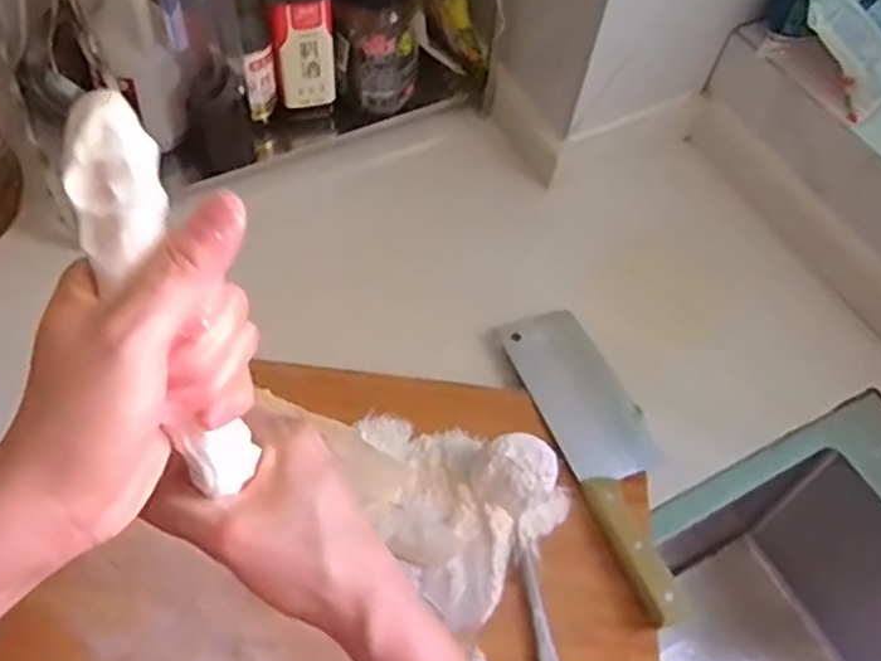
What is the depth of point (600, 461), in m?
0.653
